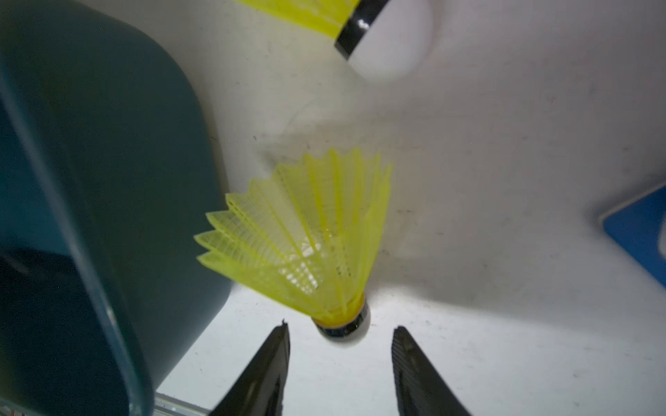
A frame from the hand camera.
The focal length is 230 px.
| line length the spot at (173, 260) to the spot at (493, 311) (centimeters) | 13.5 |
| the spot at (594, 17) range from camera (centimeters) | 6.7 |
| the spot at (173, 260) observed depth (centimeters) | 8.8 |
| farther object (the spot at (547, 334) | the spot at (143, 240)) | spot at (547, 334) |
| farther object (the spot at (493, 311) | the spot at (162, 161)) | spot at (493, 311) |
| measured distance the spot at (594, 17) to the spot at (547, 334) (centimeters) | 10.9 |
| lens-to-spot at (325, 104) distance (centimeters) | 9.2 |
